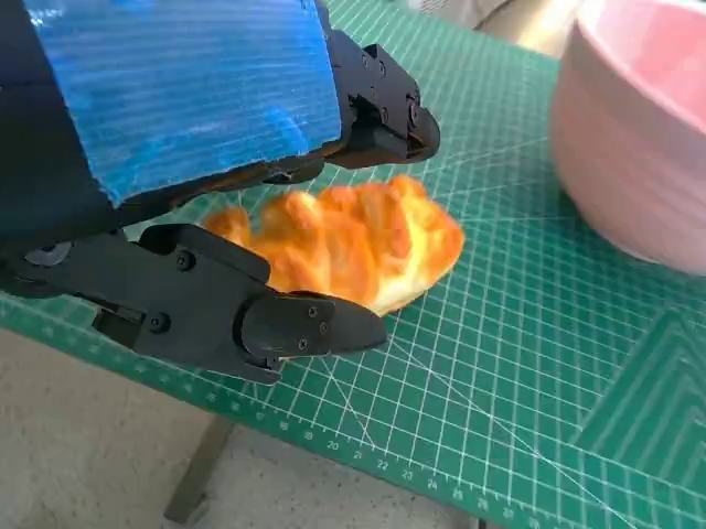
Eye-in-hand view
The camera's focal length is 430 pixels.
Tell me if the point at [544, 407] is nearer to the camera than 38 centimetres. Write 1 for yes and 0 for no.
1
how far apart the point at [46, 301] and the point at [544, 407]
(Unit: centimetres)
about 20.4 centimetres
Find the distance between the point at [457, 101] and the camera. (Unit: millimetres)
about 328 millimetres
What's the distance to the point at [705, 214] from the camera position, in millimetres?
about 185 millimetres
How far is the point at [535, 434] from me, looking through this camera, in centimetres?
about 17.2 centimetres
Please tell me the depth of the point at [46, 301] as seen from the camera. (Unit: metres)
about 0.165 metres
